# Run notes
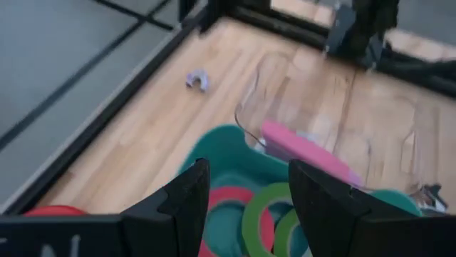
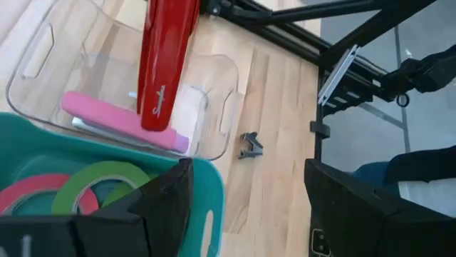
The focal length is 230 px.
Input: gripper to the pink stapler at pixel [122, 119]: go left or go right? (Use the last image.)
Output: The pink stapler at pixel [122, 119]? left.
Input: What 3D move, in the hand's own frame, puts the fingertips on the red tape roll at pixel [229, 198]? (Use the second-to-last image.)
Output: You'd move 1.1 centimeters left, 15.4 centimeters down and 18.8 centimeters forward.
